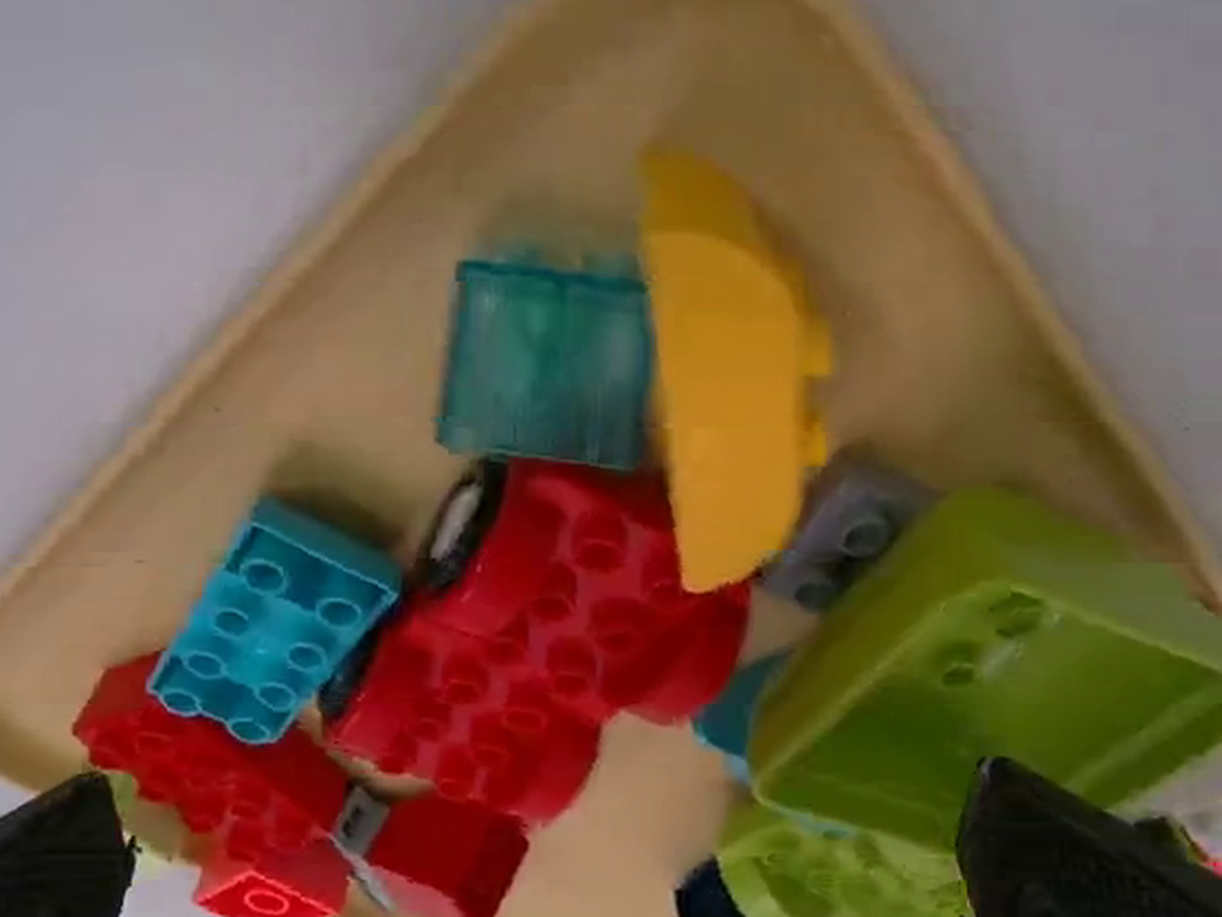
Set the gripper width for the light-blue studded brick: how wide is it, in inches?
1.3 inches
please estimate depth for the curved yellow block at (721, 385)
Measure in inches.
4.9 inches
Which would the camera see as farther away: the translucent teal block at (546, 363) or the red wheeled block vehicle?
the red wheeled block vehicle
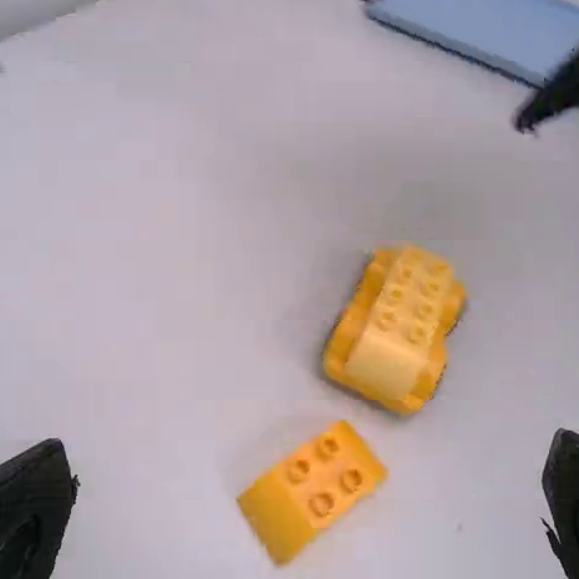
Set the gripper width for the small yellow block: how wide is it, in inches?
1.2 inches
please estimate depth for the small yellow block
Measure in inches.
7.8 inches
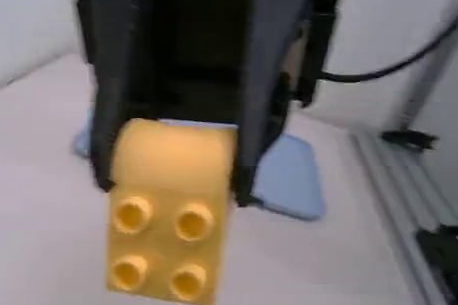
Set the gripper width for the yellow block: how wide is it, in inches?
1.2 inches
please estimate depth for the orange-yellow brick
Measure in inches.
4.0 inches
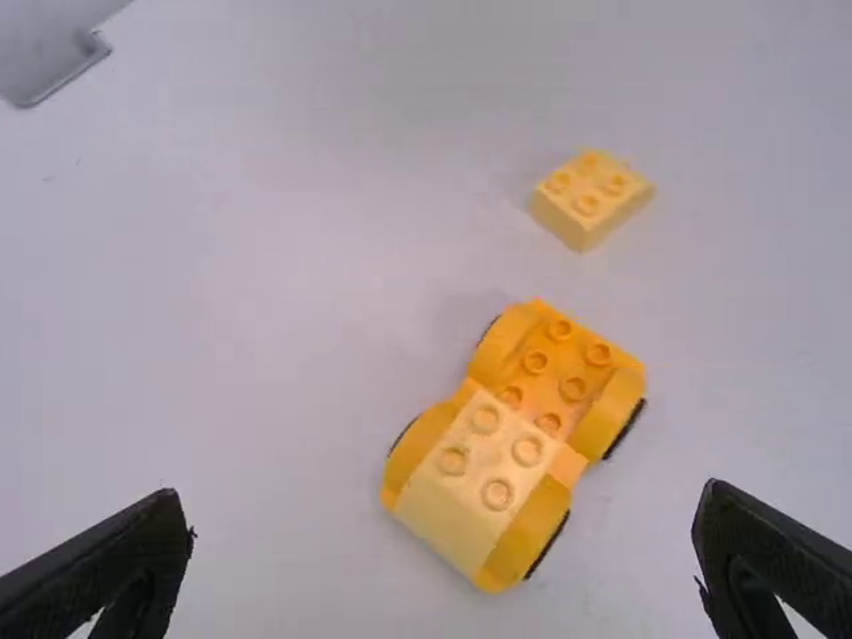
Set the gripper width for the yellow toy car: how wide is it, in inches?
2.0 inches
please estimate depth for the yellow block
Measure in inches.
8.7 inches
